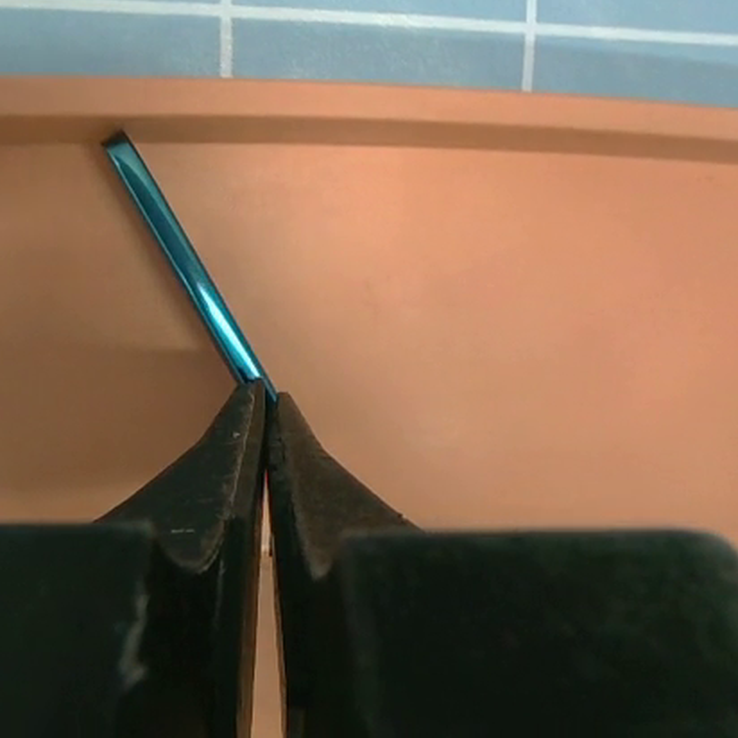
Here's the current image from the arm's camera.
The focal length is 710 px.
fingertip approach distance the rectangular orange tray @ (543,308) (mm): 36
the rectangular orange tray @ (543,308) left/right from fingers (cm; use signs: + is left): -7
